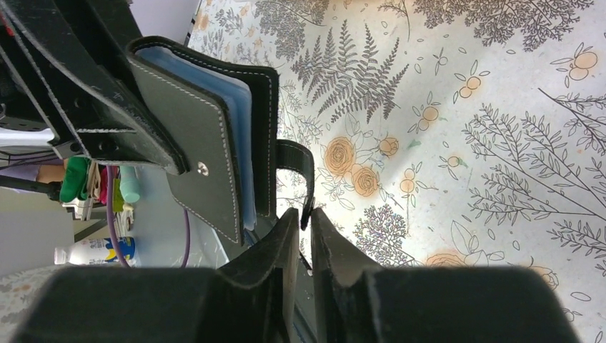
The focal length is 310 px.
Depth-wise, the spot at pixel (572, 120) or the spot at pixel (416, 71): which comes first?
spot at pixel (572, 120)

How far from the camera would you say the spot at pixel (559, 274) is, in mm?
184

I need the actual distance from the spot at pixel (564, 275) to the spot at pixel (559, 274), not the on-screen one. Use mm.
3

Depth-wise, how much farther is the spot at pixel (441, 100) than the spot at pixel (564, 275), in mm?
59

